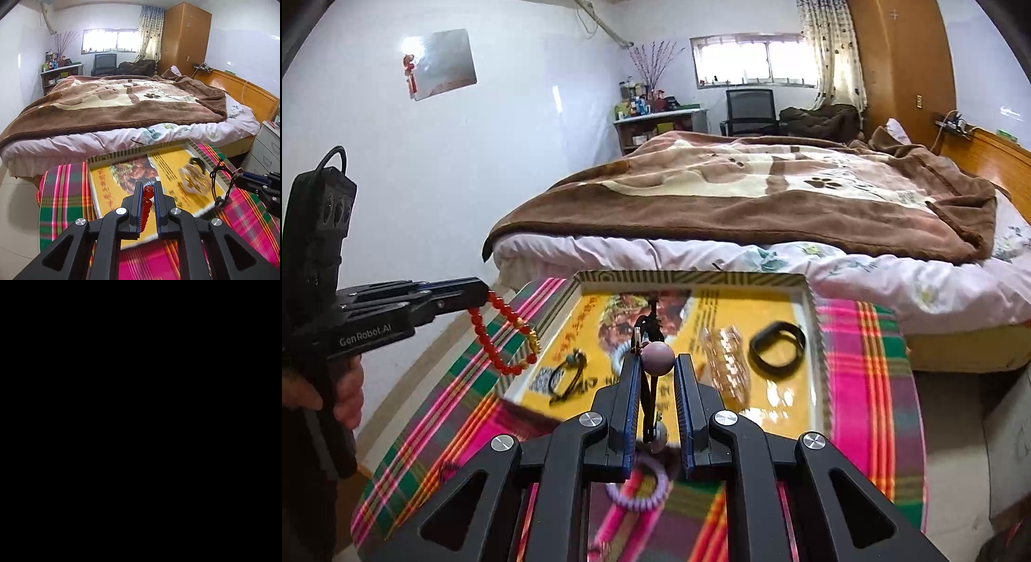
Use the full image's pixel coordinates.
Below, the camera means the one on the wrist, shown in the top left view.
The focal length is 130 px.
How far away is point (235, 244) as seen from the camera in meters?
0.04

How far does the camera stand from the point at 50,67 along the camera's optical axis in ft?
5.48

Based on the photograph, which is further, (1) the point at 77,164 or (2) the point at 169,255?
(1) the point at 77,164

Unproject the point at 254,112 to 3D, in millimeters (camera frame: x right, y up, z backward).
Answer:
(1210, 333, -1003)

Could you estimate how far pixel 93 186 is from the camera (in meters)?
0.28

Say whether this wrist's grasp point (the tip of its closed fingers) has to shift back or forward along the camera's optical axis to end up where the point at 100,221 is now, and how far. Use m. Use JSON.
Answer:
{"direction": "back", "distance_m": 0.060}

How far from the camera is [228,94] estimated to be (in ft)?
4.37

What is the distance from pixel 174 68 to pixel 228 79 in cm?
84.2

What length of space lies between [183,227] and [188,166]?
255 mm

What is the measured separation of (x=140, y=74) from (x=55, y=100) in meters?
1.70

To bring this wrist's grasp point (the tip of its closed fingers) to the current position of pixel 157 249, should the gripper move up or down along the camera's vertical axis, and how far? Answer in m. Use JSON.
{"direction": "down", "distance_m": 0.154}

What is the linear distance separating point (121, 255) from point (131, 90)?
1152 millimetres

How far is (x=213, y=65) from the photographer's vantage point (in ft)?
5.33

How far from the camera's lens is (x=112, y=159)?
348 millimetres

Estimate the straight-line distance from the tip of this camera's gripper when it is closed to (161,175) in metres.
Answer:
0.21

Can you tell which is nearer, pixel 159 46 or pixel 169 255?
pixel 169 255

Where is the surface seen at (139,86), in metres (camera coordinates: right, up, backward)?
(-0.011, 0.529, -1.240)

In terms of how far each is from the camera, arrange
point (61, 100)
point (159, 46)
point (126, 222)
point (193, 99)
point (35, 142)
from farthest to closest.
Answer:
point (159, 46), point (193, 99), point (61, 100), point (35, 142), point (126, 222)

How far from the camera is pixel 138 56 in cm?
224.2

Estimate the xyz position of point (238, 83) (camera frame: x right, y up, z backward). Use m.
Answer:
(1.186, 0.727, -1.183)

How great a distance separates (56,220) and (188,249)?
28.2 cm

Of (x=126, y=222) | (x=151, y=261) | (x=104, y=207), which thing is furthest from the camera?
(x=104, y=207)

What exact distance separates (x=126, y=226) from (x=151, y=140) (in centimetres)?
50.9

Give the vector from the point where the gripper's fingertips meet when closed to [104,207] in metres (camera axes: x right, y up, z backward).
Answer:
(-0.085, -0.094, -0.116)

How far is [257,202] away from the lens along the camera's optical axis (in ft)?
0.80

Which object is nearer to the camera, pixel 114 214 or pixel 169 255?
pixel 114 214

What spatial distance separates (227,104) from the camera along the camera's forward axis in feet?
3.50
